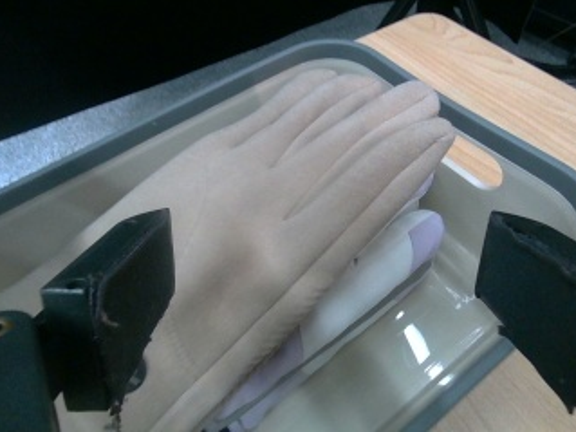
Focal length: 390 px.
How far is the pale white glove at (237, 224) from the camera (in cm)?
15.6
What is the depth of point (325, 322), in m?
0.17
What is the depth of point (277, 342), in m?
0.14
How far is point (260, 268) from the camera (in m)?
0.14
